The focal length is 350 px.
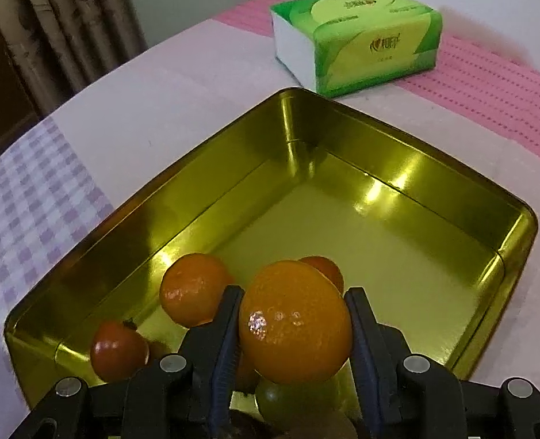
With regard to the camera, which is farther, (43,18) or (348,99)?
(43,18)

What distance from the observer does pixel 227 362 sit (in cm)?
8.5

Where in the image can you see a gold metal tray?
(516, 252)

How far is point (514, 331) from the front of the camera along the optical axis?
15.2 centimetres

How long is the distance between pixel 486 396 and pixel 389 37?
0.273m

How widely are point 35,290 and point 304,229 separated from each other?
159 millimetres

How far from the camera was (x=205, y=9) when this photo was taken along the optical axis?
2.185ft

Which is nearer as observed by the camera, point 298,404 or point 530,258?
point 298,404

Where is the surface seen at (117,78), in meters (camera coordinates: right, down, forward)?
(-0.185, -0.165, 0.371)

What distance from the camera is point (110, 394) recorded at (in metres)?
0.073

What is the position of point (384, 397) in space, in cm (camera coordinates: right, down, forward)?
(2.5, 4.1, 7.0)

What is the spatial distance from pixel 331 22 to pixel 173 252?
0.207m

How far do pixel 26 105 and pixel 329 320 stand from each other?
1167 mm

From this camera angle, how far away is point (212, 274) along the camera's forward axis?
0.169 metres

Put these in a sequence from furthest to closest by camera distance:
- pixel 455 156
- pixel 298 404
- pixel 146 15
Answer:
pixel 146 15 > pixel 455 156 > pixel 298 404

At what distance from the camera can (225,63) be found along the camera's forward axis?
0.345 m

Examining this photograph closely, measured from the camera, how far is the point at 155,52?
0.395m

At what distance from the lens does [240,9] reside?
43.9 centimetres
